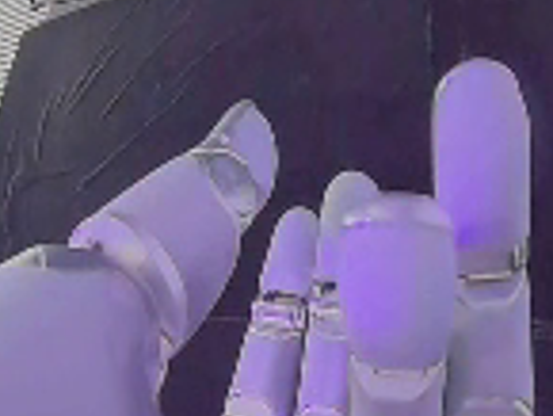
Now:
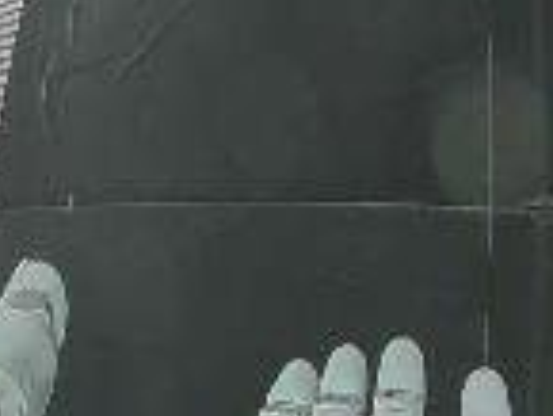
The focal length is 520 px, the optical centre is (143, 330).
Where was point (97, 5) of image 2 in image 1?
[64, 122]
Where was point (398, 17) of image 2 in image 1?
[348, 143]
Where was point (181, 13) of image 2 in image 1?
[142, 134]
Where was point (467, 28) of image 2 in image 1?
[413, 154]
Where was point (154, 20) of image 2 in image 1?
[116, 140]
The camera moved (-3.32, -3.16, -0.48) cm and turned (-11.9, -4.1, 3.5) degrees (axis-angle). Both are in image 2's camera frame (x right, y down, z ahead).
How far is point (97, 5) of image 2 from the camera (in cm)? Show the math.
Same point in image 1: (64, 122)
Lens distortion: too large to triangulate
Depth by eye: about 112.7 cm
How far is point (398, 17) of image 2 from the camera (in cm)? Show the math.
Same point in image 1: (348, 143)
Lens distortion: too large to triangulate
Depth by eye: about 74.3 cm
